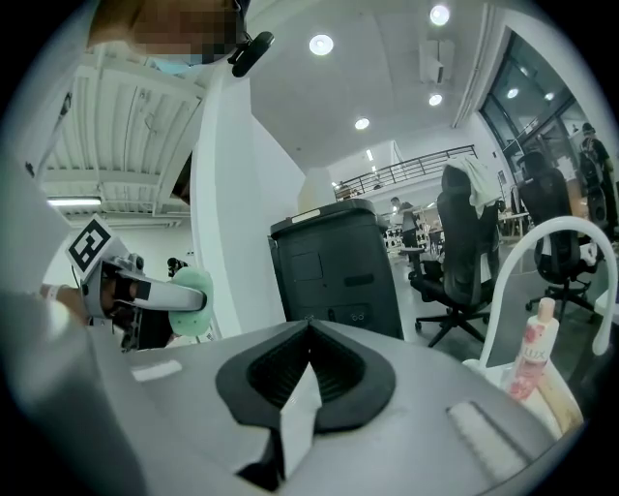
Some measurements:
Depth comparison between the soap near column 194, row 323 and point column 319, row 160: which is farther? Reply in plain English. Checking the soap near column 194, row 323 against point column 319, row 160, the farther from the camera turns out to be point column 319, row 160.
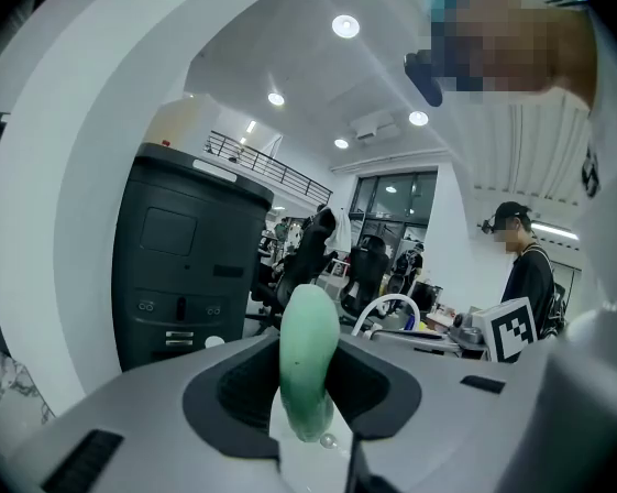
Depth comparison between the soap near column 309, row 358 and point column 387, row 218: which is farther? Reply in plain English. Checking the soap near column 309, row 358 against point column 387, row 218, the farther from the camera turns out to be point column 387, row 218.
